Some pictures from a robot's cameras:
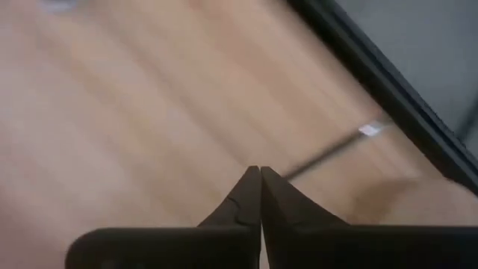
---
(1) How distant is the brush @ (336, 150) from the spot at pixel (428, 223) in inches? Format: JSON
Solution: {"answer_in": 3.3}
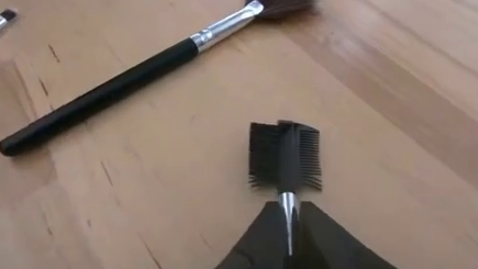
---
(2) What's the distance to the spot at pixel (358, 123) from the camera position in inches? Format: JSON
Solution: {"answer_in": 3.9}
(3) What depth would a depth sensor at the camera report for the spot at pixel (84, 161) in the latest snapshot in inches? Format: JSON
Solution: {"answer_in": 3.8}
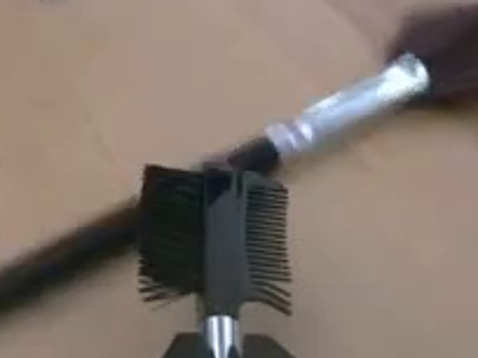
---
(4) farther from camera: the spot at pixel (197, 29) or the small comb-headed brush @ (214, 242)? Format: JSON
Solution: {"answer": "spot at pixel (197, 29)"}
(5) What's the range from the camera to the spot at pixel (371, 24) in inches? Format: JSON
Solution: {"answer_in": 7.6}
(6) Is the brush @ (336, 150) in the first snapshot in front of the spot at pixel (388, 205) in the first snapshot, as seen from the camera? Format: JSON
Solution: {"answer": false}
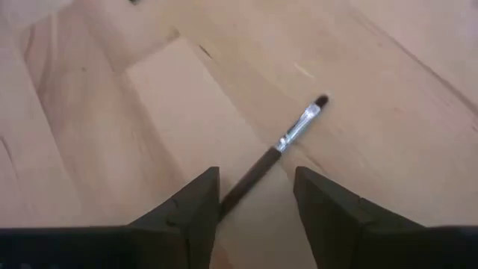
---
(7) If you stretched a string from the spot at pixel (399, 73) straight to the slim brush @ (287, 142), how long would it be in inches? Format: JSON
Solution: {"answer_in": 2.6}
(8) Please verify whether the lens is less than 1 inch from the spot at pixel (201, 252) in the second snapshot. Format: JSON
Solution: {"answer": false}
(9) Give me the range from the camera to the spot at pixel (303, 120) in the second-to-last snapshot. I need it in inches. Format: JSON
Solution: {"answer_in": 6.6}
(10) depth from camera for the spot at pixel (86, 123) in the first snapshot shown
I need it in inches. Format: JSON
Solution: {"answer_in": 6.2}
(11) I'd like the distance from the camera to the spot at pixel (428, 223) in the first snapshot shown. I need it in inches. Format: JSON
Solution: {"answer_in": 7.1}
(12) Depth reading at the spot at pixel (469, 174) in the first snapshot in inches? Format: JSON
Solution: {"answer_in": 8.7}
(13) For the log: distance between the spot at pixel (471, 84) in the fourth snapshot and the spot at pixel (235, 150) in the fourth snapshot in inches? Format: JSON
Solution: {"answer_in": 4.5}
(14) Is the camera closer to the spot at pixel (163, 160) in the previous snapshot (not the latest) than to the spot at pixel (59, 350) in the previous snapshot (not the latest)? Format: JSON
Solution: {"answer": false}
